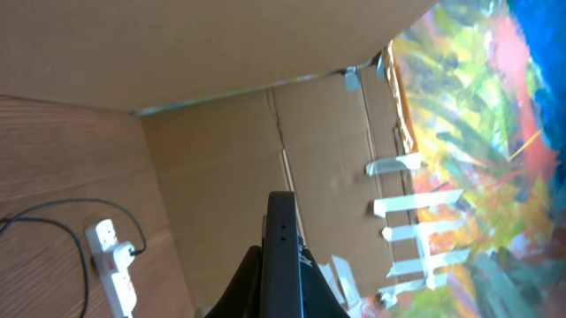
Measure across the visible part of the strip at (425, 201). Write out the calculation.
Physical span ≈ 30.8 cm
Opposite edges: (374, 208), (459, 197)
Span in the image = √((459 - 374)² + (208 - 197)²) = 86 px
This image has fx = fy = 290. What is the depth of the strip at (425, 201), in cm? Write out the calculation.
Depth = focal length · physical span / span in the image = 290 · 30.8 / 86 = 103.9 cm
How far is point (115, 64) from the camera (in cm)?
45.2
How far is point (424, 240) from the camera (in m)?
1.020
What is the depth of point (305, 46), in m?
0.596
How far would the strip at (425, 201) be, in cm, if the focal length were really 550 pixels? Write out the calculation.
Depth = focal length · physical span / span in the image = 550 · 30.8 / 86 = 197.0 cm
